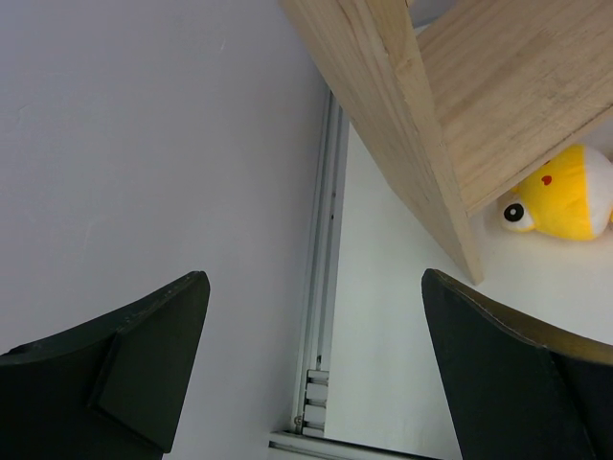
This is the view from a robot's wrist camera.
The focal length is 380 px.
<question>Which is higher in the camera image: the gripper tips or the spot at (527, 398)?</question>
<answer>the gripper tips</answer>
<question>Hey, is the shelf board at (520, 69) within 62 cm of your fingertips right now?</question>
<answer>yes</answer>
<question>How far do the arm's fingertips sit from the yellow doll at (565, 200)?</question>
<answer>15 in</answer>
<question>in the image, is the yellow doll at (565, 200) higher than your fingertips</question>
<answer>yes</answer>
